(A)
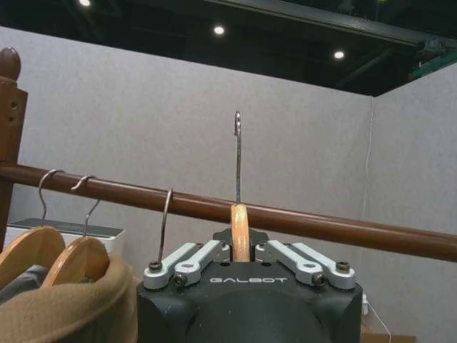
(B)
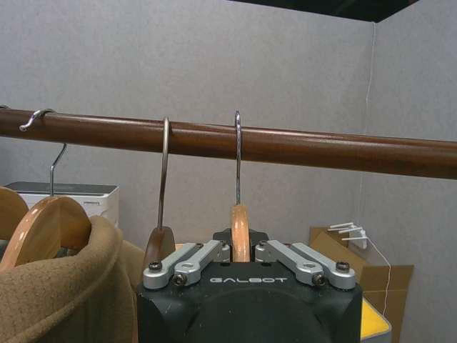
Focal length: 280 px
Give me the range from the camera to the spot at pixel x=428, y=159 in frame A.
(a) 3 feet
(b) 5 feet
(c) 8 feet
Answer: (b)
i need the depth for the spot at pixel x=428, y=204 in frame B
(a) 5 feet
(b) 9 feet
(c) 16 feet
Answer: (a)
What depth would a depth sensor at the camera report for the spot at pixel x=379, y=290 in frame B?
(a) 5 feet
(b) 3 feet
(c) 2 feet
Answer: (a)
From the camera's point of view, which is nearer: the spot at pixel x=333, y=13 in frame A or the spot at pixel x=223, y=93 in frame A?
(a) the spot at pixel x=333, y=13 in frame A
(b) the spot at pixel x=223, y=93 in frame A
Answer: (b)
